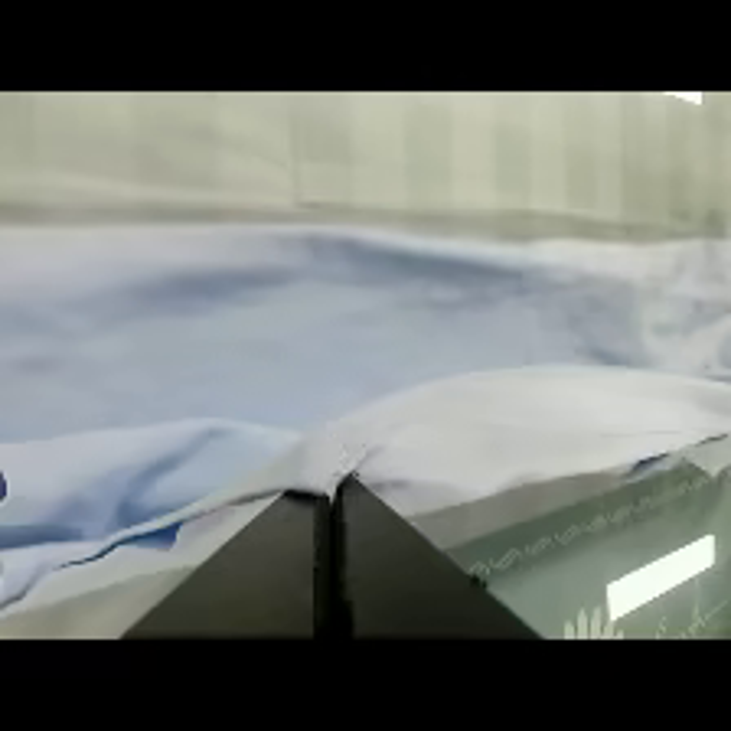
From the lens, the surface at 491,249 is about 45.3 cm away.
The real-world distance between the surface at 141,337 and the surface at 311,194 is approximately 10.9 cm.
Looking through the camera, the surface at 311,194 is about 36.1 cm away.
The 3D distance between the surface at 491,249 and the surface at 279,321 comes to 15.9 cm.
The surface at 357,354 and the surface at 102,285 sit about 13.7 cm from each other.
